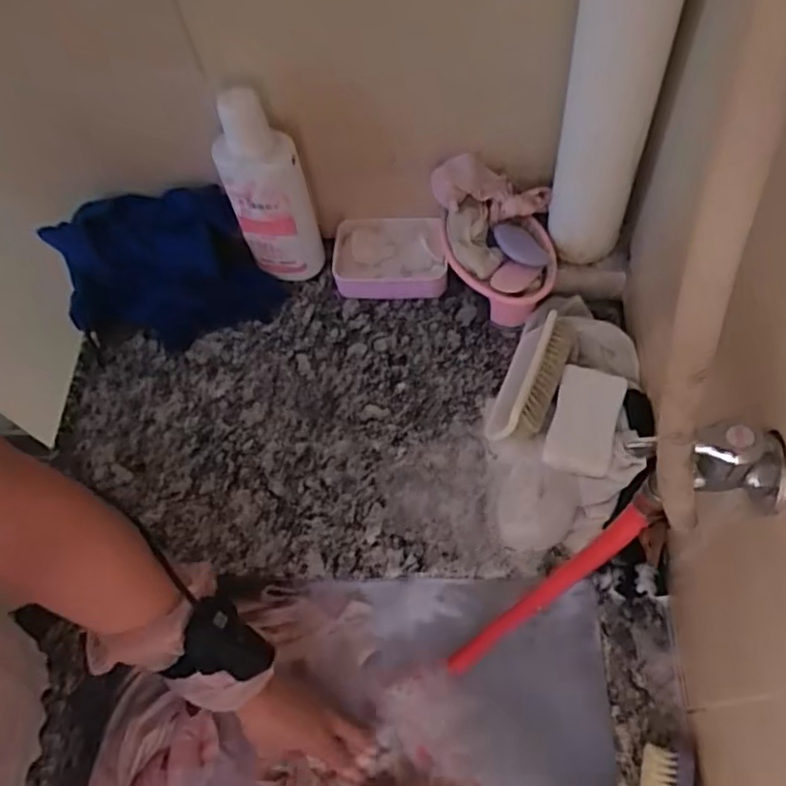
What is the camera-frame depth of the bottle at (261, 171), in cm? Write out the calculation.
Edges: (232, 87), (298, 282)
Physical size parallel to the image plane ≈ 21.1 cm
Apparent size = √((298 − 232)² + (282 − 87)²) = 206 px
Focal length ≈ 650 px
Distance = focal length × physical size ÷ apparent size = 650 × 21.1 ÷ 206 = 66.6 cm
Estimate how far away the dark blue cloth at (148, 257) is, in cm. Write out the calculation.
Edges: (69, 314), (249, 249)
Physical size parallel to the image plane ≈ 20.8 cm
Apparent size = √((249 − 69)² + (314 − 249)²) = 191 px
Distance = focal length × physical size ÷ apparent size = 650 × 20.8 ÷ 191 = 70.8 cm
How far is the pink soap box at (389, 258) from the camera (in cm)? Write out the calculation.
Edges: (332, 260), (447, 260)
Physical size parallel to the image plane ≈ 13.0 cm
Apparent size = 447 − 332 = 115 px
Distance = focal length × physical size ÷ apparent size = 650 × 13.0 ÷ 115 = 73.5 cm
